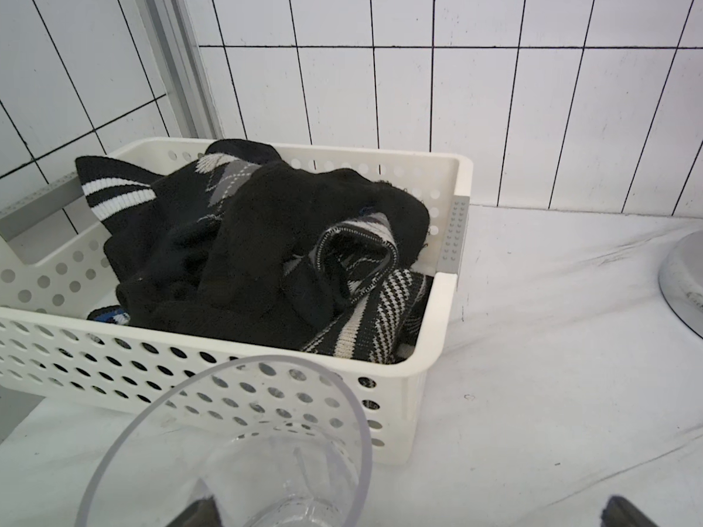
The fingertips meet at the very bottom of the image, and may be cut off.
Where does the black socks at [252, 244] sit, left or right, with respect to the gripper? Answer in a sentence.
In this image, the black socks at [252, 244] sits on the gripper's left.
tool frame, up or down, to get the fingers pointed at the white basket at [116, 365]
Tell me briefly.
Shift down.
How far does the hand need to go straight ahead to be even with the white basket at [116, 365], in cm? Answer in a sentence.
Projected onto the approach axis, the distance from the fingertips to the white basket at [116, 365] comes to 10.2 cm.
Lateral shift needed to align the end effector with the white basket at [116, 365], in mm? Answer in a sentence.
The side-to-side move that centers the gripper on the white basket at [116, 365] is 143 mm left.
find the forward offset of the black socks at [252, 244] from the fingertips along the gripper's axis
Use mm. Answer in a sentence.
The approach-axis offset between the TCP and the black socks at [252, 244] is 155 mm.
